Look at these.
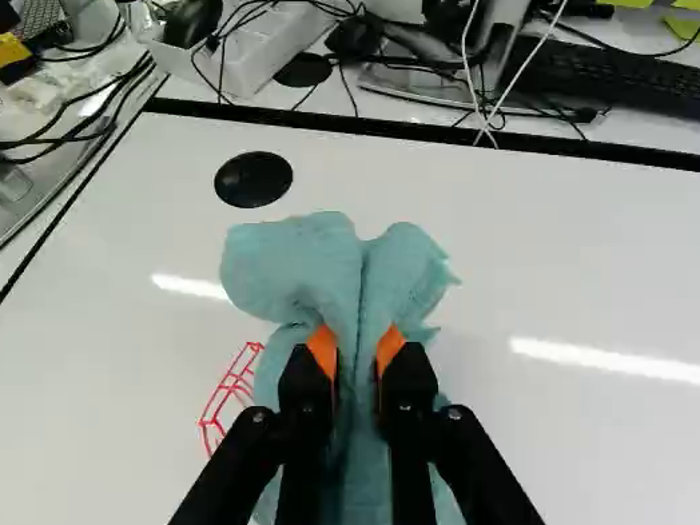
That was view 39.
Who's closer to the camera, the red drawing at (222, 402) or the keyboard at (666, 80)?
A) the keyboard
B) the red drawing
B

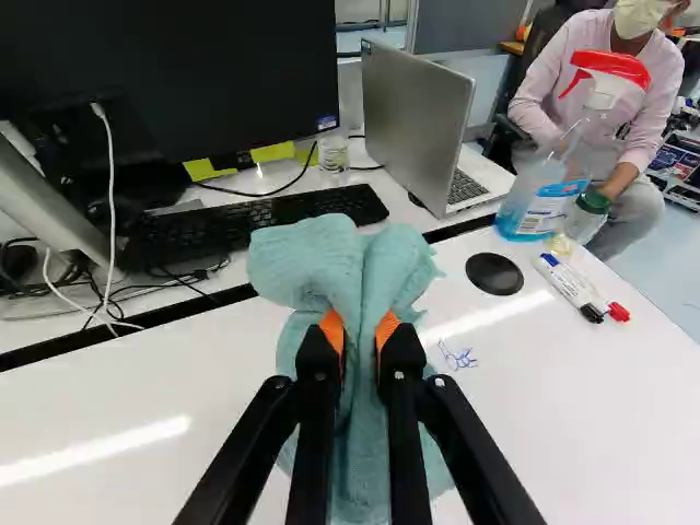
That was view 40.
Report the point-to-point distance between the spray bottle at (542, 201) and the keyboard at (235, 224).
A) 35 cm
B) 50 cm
B

